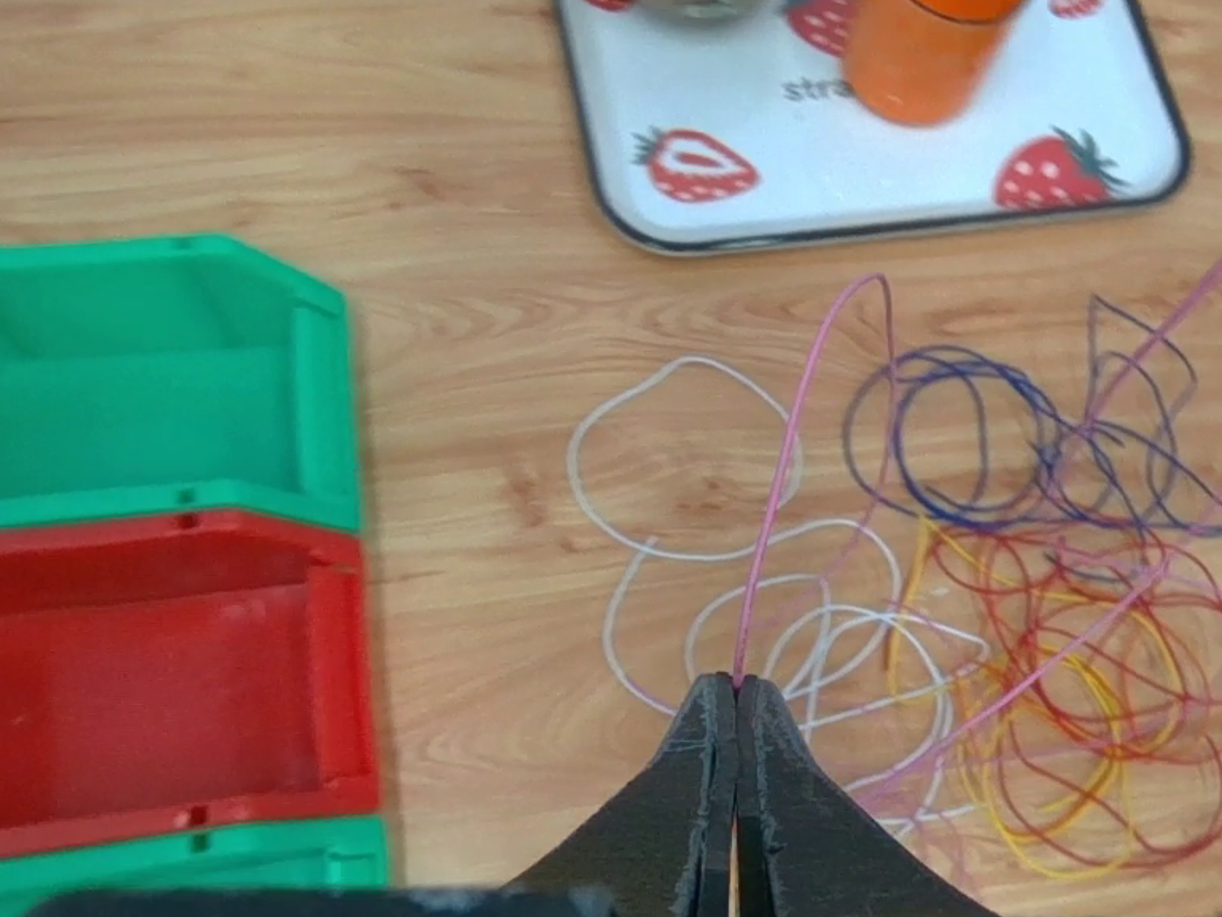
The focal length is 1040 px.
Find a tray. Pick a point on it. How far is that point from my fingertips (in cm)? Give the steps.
Where the fingertips would meet: pixel (738, 707), depth ≈ 14.9 cm
Tray: pixel (739, 172), depth ≈ 56.7 cm
Ahead = object depth - fingertip depth = 56.7 - 14.9 = 41.8 cm
Right of the fingertips ≈ -0.2 cm
Down from the fingertips ≈ -24.0 cm
Distance = √(ahead² + right² + down²) = √(41.8² + (-0.2)² + (-24.0)²) = 48.2 cm
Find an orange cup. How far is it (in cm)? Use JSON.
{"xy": [934, 51], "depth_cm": 53.2}
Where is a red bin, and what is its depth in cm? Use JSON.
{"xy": [69, 685], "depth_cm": 44.6}
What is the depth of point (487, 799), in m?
0.463
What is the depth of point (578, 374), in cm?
52.4
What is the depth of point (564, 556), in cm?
49.8
